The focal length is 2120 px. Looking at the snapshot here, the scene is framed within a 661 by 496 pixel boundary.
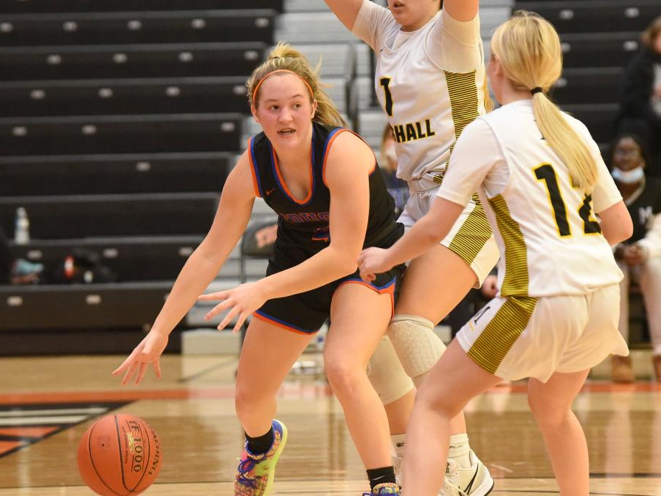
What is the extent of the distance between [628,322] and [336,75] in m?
7.60

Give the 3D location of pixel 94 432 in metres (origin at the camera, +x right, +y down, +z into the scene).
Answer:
(-0.73, 0.57, 6.58)

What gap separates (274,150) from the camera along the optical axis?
6.37 meters

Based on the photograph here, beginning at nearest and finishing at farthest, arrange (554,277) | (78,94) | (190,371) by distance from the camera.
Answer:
(554,277) → (190,371) → (78,94)

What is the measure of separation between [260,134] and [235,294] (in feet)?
4.05

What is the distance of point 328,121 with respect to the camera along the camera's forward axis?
6.61 meters

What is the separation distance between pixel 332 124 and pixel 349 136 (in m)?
0.26

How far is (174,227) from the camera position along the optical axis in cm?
1948

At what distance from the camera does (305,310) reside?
648 centimetres

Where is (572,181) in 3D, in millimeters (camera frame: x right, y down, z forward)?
(595, -164, 5197)

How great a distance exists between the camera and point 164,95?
70.0ft

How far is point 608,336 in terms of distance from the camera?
5169 millimetres

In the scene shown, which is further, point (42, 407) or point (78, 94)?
point (78, 94)

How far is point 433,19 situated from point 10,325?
11167 millimetres

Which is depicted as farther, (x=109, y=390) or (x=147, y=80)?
(x=147, y=80)

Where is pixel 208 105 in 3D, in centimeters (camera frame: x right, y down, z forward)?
(-123, -144, 2140)

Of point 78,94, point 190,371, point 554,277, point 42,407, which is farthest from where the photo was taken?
point 78,94

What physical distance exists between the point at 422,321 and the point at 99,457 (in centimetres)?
107

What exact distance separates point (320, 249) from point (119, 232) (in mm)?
13145

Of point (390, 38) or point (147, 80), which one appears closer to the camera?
point (390, 38)

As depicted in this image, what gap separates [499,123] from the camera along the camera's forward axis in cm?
518

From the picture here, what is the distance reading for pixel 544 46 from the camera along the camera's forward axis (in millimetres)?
5206

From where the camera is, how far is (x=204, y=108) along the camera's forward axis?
21.5m
